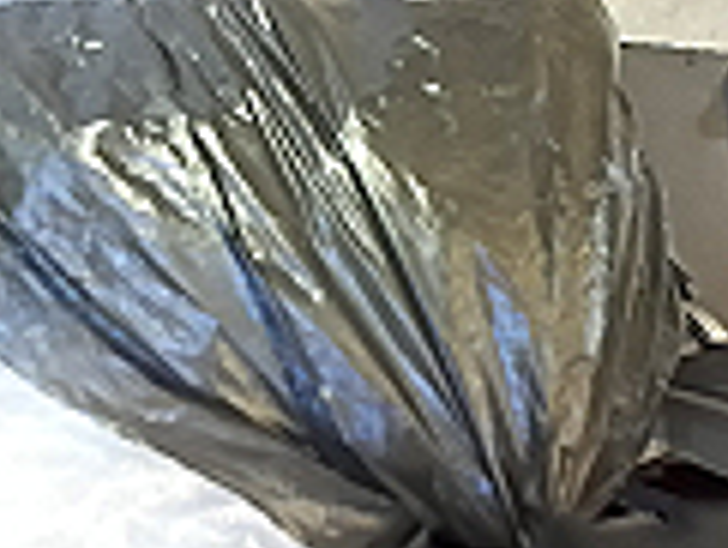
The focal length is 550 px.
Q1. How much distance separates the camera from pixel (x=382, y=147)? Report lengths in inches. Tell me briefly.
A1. The photo places pixel (x=382, y=147) at a depth of 5.4 inches.

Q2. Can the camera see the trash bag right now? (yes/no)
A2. Yes.

